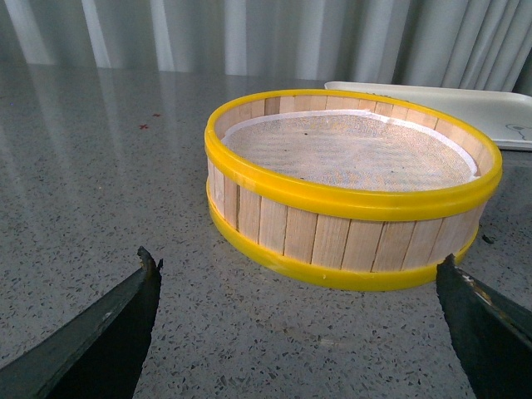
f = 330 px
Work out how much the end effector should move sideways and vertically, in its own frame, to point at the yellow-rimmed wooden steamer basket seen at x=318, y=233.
Move 2.1 centimetres right and 3.7 centimetres down.
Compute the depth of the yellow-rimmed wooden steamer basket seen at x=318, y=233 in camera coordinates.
It's 18.5 centimetres away.
